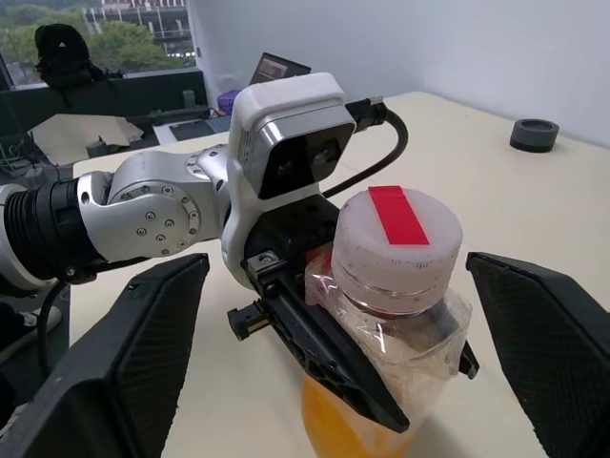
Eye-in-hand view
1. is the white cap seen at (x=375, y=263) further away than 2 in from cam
Yes
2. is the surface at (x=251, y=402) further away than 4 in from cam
Yes
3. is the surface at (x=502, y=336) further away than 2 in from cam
Yes
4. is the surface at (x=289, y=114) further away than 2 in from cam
Yes
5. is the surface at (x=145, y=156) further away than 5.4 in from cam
Yes
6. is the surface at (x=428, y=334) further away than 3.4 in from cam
Yes
